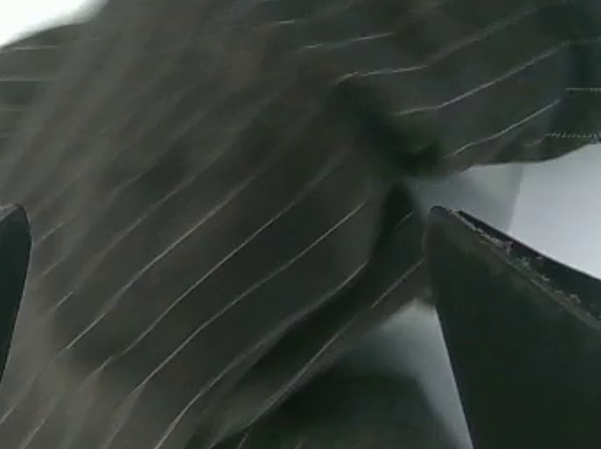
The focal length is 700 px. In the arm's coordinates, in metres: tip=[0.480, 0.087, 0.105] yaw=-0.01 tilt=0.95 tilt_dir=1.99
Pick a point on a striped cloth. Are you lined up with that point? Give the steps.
Striped cloth: pixel (365, 157)
Spot straight below the gripper: (291, 192)
Offset right in the picture ≈ 0.017 m
Offset up in the picture ≈ 0.009 m
Picture right, in the arm's axes = (cos(yaw), sin(yaw)) = (cos(-0.01), sin(-0.01)) = (1.000, -0.010)
Picture up, in the arm's axes = (-sin(yaw), cos(yaw)) = (0.010, 1.000)
Move = offset right × picture right + offset up × picture up = 0.017 × (1.000, -0.010) + 0.009 × (0.010, 1.000) = (0.017, 0.009) m
Target = tip + move = (0.480, 0.087) + (0.017, 0.009) = (0.497, 0.096) m
Distance to move = √(0.017² + 0.009²) = 0.019 m
Lined up (within 0.02 m)? 0.019 < 0.02, so yes
